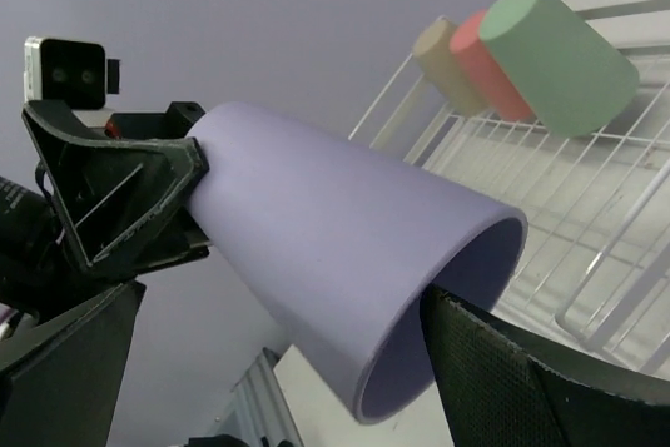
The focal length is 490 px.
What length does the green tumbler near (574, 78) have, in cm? 14.4 centimeters
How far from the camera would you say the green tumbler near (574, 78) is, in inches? 16.3 inches
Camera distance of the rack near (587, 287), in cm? 41.3 centimeters
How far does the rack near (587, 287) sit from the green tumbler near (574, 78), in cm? 17.8 centimeters
